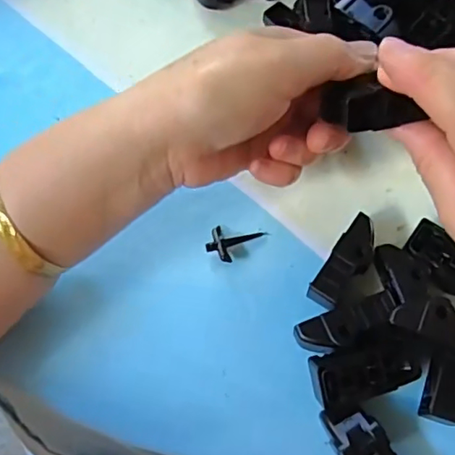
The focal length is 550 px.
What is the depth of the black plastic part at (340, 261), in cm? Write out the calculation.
Opposite edges: (369, 218), (315, 301)
Actual size ≈ 5.0 cm
Size in the image = √((369 − 315)² + (301 − 218)²) = 99 px
Depth = focal length × actual size / size in the image = 550 × 5.0 / 99 = 27.8 cm
